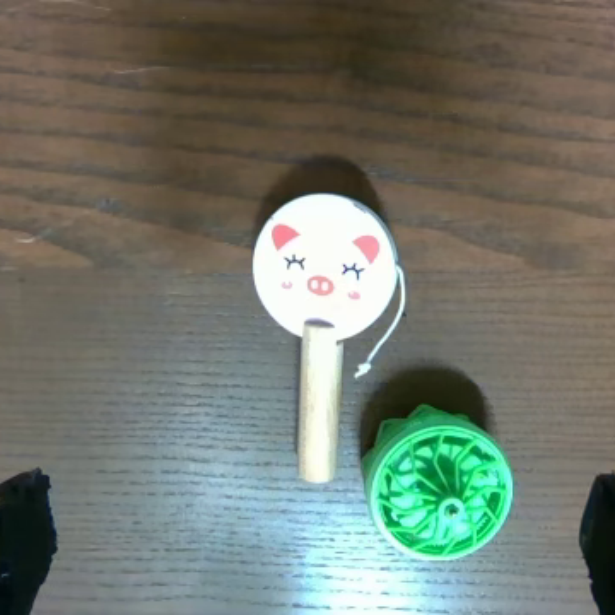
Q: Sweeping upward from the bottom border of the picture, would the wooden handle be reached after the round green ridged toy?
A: yes
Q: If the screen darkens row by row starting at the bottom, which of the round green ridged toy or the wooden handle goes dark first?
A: the round green ridged toy
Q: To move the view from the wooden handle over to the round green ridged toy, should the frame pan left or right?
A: right
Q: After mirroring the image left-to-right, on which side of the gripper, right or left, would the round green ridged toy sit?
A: left
